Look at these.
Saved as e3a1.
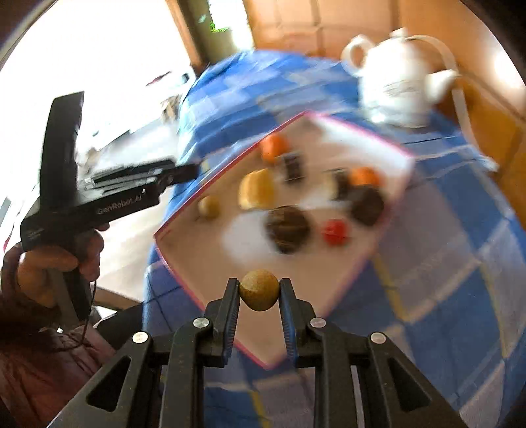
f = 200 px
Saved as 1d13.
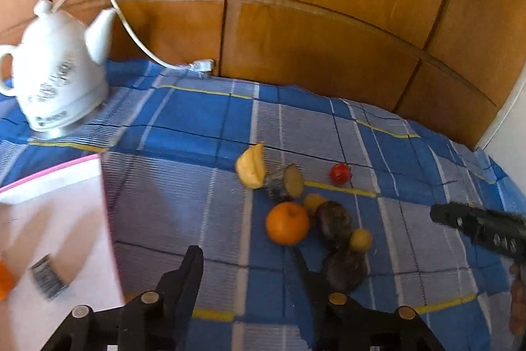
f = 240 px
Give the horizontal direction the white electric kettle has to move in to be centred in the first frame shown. left
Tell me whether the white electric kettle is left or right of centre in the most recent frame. left
